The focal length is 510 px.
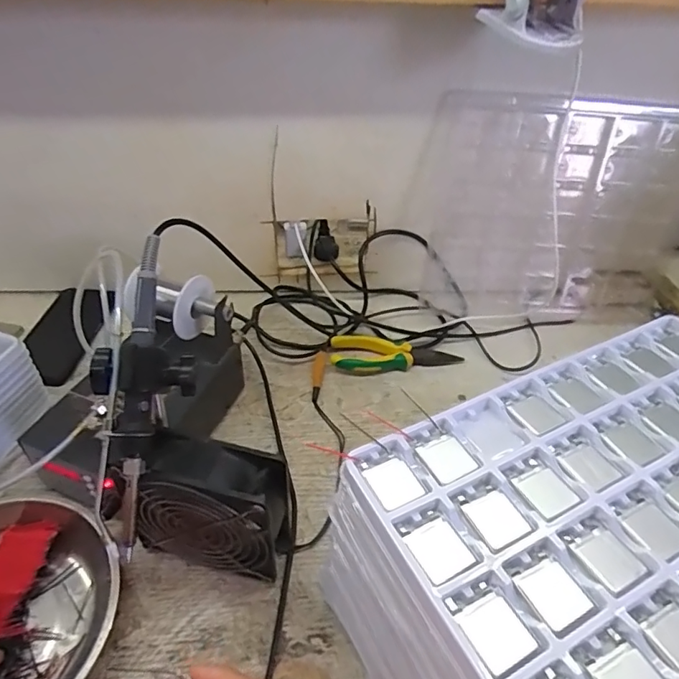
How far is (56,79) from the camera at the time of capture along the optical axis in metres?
0.476

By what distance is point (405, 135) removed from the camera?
0.562 m

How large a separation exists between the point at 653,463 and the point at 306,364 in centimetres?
36.3

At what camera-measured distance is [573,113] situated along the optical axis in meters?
0.537

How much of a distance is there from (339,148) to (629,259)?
1.272 ft

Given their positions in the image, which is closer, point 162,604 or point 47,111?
point 162,604

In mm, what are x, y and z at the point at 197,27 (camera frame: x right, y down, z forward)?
(-123, -270, 430)

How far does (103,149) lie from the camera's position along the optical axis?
559 mm

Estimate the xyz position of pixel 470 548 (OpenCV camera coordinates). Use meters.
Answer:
(0.071, 0.113, 0.277)

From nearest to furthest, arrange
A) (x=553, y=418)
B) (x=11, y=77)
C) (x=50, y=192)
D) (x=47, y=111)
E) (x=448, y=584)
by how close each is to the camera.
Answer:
1. (x=448, y=584)
2. (x=553, y=418)
3. (x=11, y=77)
4. (x=47, y=111)
5. (x=50, y=192)

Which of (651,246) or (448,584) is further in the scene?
(651,246)

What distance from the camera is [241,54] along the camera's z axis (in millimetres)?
469

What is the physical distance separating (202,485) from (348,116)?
1.356 feet

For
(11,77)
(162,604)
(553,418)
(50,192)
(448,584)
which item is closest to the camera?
(448,584)

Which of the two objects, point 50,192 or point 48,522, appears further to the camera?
point 50,192

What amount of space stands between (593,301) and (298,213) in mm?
419

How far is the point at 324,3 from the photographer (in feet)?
1.390

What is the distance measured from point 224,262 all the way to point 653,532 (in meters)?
0.507

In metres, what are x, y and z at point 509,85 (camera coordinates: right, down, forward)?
(0.182, -0.272, 0.543)

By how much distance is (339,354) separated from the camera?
605 mm

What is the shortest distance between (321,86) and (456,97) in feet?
0.466

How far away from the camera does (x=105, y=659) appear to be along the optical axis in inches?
14.28

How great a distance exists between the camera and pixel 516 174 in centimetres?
56.7
